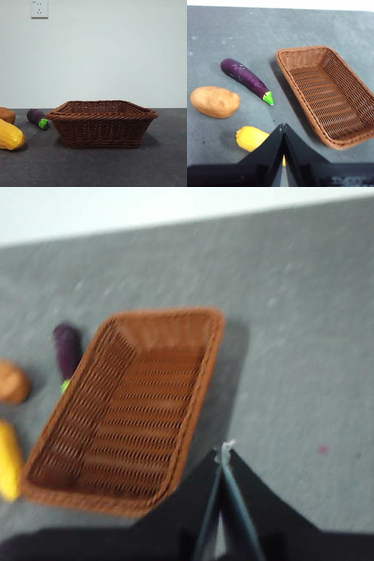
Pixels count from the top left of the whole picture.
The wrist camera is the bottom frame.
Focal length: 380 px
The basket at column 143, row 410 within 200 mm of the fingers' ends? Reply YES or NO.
NO

